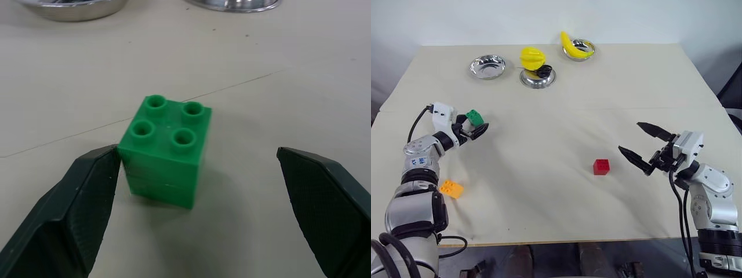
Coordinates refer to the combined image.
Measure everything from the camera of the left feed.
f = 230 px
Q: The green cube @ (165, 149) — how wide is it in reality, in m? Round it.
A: 0.03 meters
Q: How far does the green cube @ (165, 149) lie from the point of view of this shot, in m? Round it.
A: 0.09 meters
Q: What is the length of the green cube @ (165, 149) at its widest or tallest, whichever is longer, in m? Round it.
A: 0.05 meters
